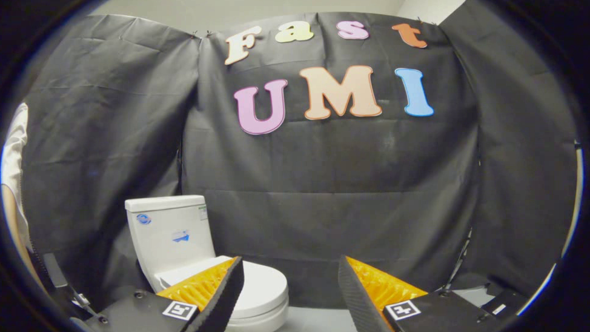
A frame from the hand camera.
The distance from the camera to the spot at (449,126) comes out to 27.7 inches.
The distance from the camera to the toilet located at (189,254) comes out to 25.3 inches.
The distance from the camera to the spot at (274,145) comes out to 35.5 inches.
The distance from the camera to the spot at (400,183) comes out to 29.7 inches.
